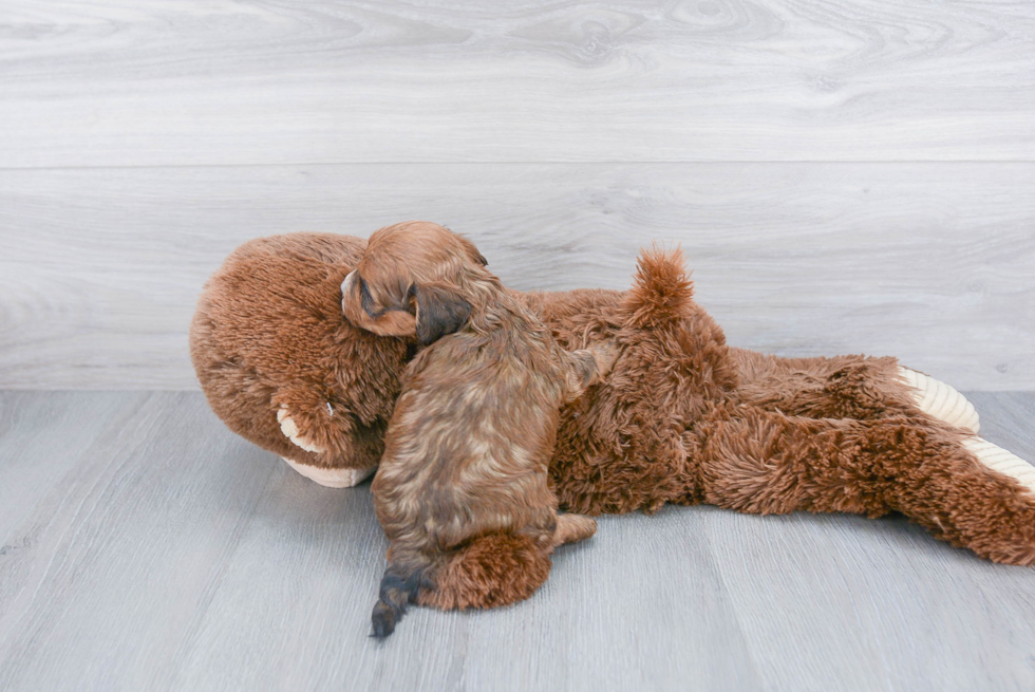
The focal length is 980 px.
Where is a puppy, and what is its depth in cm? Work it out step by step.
Pixel: (465, 425)
Endpoints: (443, 228), (484, 605)
Apparent span = √((484 - 443)² + (605 - 228)²) = 379 px
Physical span ≈ 23.0 cm
Distance = focal length × physical span / apparent span = 980 × 23.0 / 379 = 59.5 cm
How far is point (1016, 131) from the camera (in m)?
0.735
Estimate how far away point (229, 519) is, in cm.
68.2
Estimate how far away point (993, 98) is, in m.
0.727
